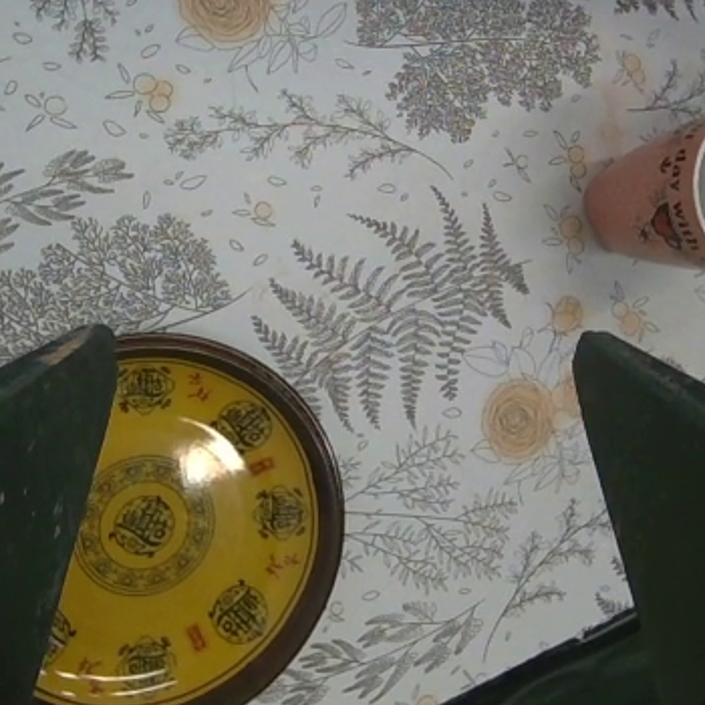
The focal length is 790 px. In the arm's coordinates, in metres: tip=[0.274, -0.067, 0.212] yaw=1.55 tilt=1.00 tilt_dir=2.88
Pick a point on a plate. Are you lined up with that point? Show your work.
Plate: at (176, 538)
Spot straight below the gripper: (187, 326)
Error right in the image ≈ -0.004 m
Error up in the image ≈ -0.084 m
Image right, in the arm's axes = (cos(yaw), sin(yaw)) = (cos(1.55), sin(1.55)) = (0.021, 1.000)
Image up, in the arm's axes = (-sin(yaw), cos(yaw)) = (-1.000, 0.021)
Move = error right · image right + error up · image up = -0.004 · (0.021, 1.000) + (-0.084) · (-1.000, 0.021) = (0.084, -0.006) m
Target = tip + move = (0.274, -0.067) + (0.084, -0.006) = (0.358, -0.073) m
Distance to move = √(0.084² + (-0.006)²) = 0.084 m
Lined up (within 0.02 m)? 0.084 ≥ 0.02, so no
